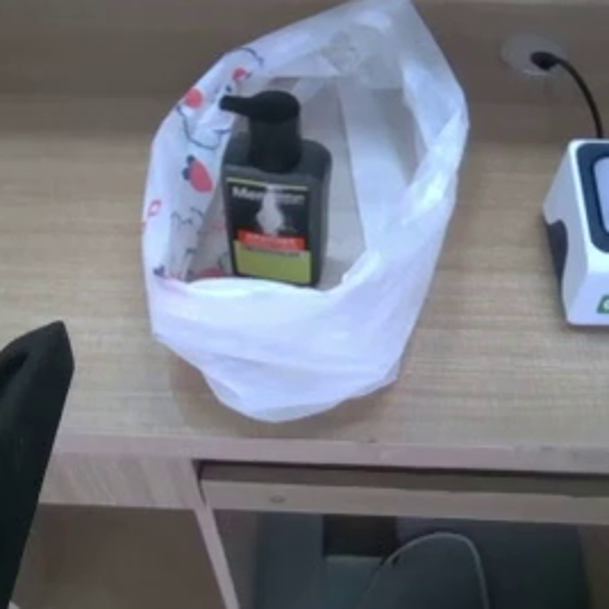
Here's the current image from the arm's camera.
I'd like to know the width of the shopping bag at (312, 341). Answer in a sentence. The estimated width of the shopping bag at (312, 341) is 18.8 cm.
depth of the shopping bag at (312, 341)
Answer in a sentence. From where the picture was taken, the shopping bag at (312, 341) is about 40.4 cm away.
